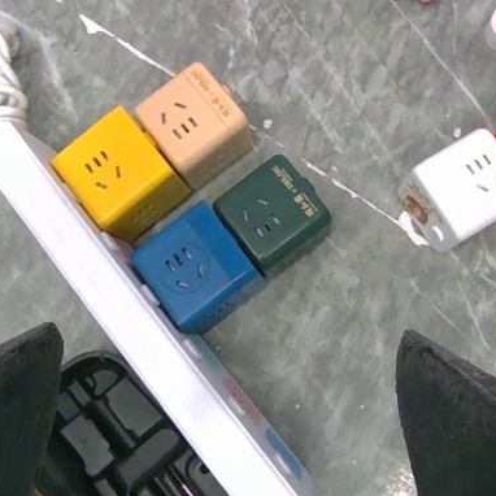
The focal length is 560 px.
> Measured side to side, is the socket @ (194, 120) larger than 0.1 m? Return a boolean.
false
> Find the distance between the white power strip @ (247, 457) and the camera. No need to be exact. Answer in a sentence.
Measured from the camera, the white power strip @ (247, 457) is 0.31 m away.
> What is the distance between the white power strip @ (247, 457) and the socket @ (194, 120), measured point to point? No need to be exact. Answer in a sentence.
The real-world distance between the white power strip @ (247, 457) and the socket @ (194, 120) is approximately 0.21 m.
